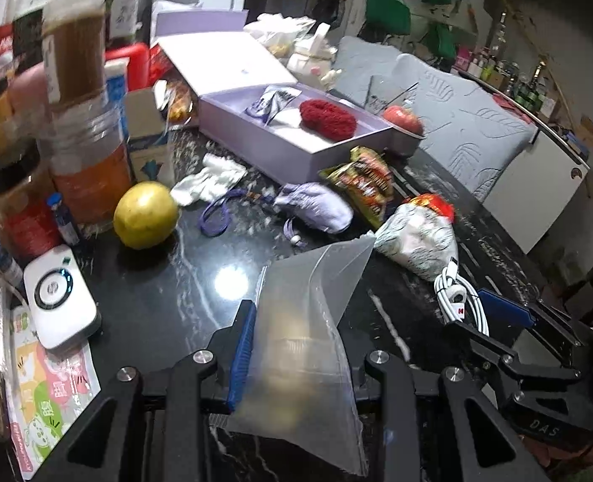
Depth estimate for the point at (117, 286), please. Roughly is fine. Approx. 0.17 m.
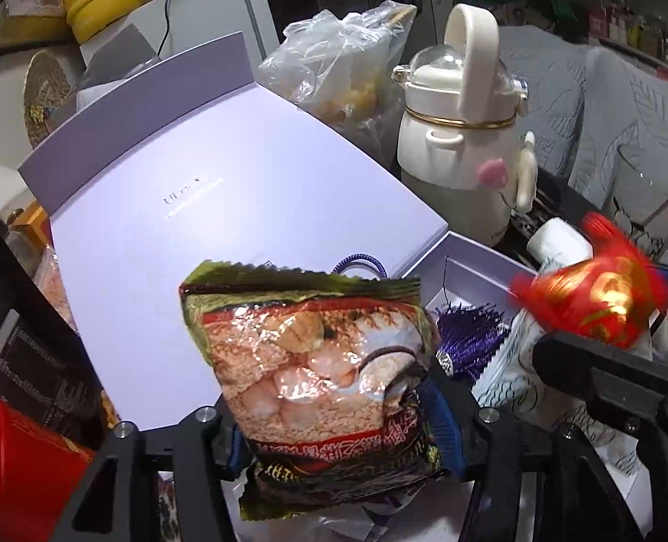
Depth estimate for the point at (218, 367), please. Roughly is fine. Approx. 0.06 m.
